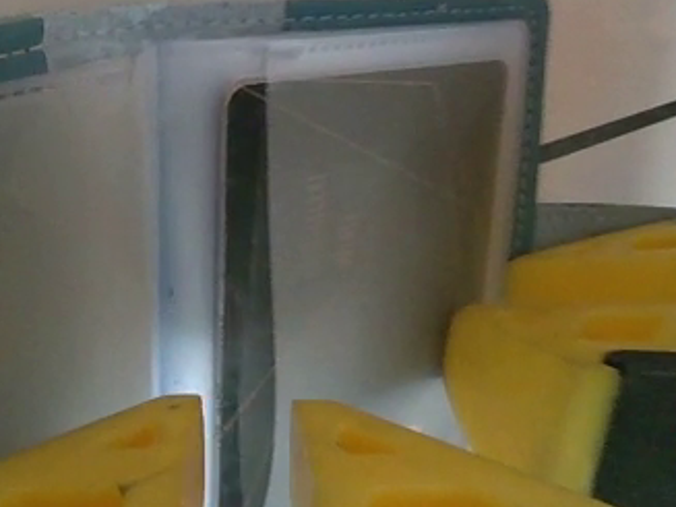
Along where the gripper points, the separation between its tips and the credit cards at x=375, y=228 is 38mm.
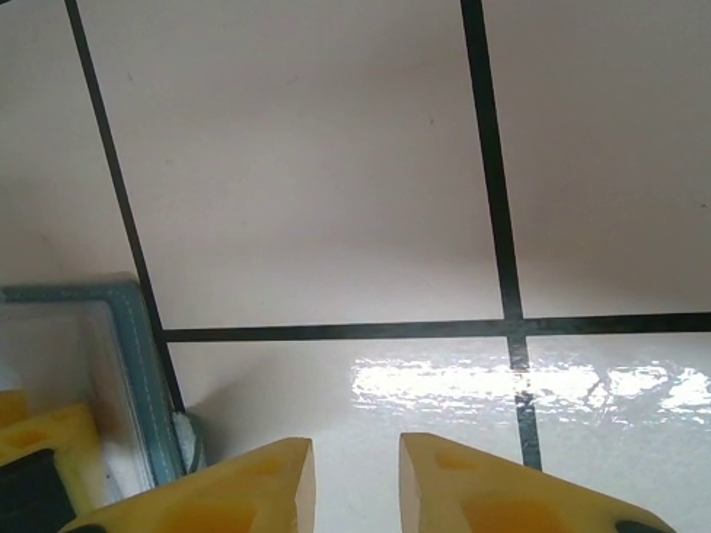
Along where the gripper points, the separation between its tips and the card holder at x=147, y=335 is 69mm.
